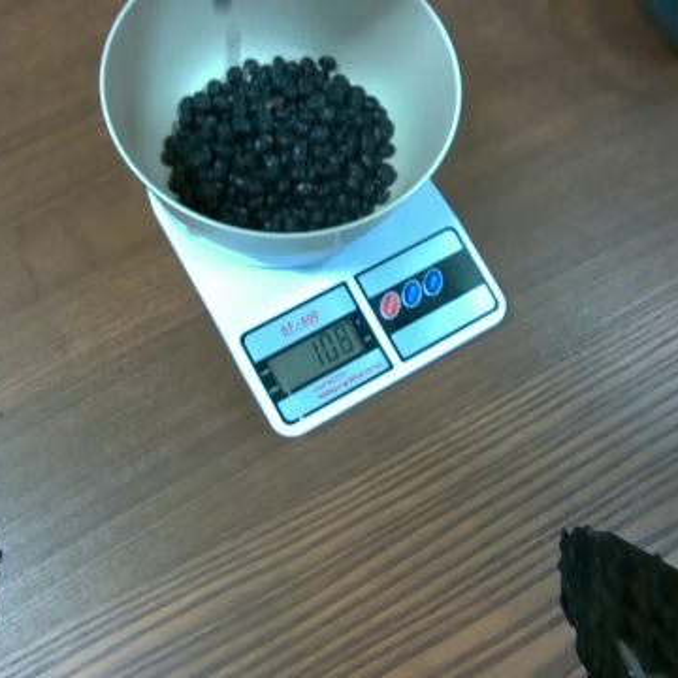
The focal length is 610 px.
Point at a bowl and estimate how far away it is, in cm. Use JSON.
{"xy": [176, 40], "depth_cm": 31.9}
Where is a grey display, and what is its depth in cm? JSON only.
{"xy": [326, 351], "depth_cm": 33.3}
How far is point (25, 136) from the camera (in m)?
0.380
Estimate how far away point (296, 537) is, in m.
0.323
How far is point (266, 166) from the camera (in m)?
0.319
